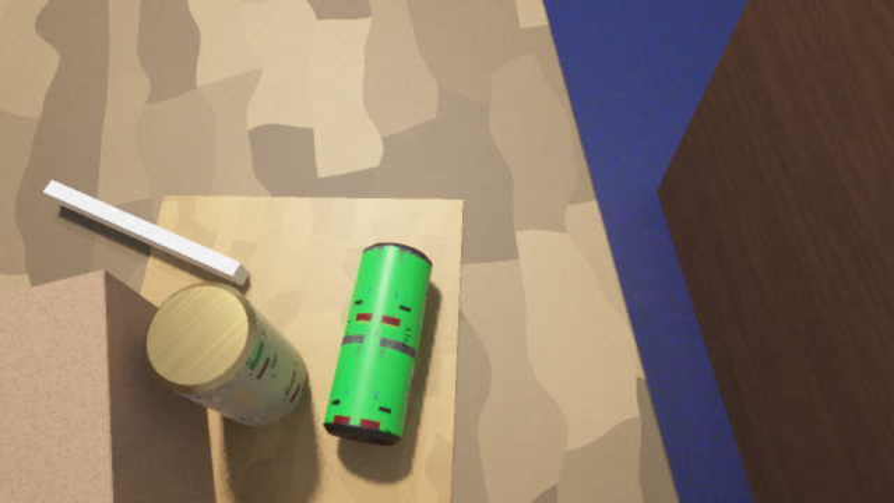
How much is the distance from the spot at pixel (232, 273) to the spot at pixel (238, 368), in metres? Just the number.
0.146

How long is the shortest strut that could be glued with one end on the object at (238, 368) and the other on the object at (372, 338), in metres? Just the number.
0.026

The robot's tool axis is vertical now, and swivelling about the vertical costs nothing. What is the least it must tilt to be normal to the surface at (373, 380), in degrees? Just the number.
13

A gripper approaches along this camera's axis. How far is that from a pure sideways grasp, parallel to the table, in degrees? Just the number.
66

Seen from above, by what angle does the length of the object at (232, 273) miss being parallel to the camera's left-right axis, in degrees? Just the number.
25

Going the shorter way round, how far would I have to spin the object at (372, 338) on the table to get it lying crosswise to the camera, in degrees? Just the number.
81

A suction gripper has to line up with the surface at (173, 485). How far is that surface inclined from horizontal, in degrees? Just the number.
90

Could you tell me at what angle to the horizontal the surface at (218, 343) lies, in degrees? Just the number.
0

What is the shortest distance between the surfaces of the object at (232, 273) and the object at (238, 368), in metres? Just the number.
0.046

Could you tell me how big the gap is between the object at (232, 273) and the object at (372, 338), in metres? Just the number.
0.093

